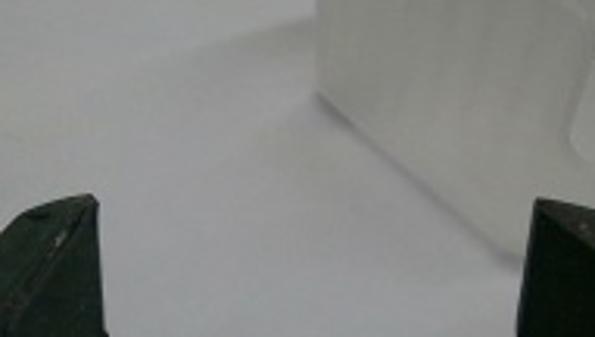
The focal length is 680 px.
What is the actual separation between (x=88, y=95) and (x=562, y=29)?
0.609ft

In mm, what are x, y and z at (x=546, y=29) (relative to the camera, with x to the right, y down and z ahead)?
(62, -35, 178)

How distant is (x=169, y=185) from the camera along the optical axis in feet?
0.798

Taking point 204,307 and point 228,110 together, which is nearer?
point 204,307

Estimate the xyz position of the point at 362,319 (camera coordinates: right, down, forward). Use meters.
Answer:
(0.020, 0.046, 0.207)

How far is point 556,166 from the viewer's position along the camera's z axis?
19.5cm

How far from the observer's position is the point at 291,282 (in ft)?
0.706

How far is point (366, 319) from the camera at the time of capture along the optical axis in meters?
0.207

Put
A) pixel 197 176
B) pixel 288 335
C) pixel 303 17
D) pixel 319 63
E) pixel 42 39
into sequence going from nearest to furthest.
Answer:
pixel 288 335 → pixel 197 176 → pixel 319 63 → pixel 42 39 → pixel 303 17

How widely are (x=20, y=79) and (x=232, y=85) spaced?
91mm

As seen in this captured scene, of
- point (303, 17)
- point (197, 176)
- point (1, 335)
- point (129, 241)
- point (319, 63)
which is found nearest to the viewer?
point (1, 335)

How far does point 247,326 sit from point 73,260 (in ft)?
0.405

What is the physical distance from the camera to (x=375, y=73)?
0.806ft

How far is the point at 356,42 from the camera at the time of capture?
0.810ft

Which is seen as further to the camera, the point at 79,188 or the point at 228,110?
the point at 228,110

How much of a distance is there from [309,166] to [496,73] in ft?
0.274

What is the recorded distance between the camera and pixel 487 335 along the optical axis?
206mm

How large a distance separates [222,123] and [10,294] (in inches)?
8.14

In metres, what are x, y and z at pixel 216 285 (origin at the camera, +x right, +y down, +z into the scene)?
(-0.026, 0.037, 0.212)

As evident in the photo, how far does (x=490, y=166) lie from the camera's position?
216mm

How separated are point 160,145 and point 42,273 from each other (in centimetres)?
18.7

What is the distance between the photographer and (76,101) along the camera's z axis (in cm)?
27.6

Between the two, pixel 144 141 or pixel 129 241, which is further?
pixel 144 141
